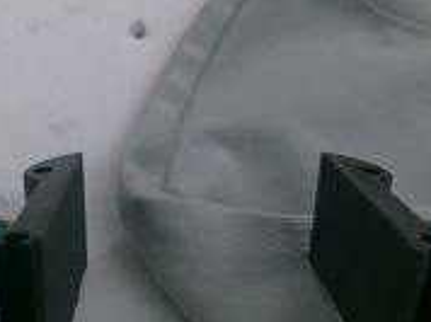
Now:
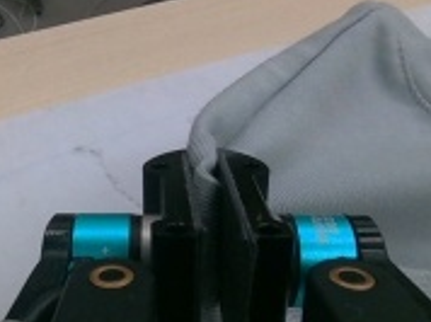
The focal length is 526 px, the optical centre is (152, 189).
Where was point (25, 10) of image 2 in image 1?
out of view
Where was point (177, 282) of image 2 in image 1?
on the gripper
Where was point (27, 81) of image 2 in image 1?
out of view
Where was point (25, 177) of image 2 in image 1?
out of view
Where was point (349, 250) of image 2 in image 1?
on the gripper
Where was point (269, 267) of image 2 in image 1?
on the gripper
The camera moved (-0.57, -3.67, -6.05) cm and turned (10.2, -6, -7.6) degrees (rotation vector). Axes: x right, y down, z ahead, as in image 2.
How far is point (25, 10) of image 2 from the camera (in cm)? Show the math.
Match in image 1: out of view, so can't triangulate
Depth ≈ 133.8 cm
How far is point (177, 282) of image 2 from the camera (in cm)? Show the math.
Match in image 1: it moves with the camera, so can't triangulate
Depth ≈ 8.4 cm
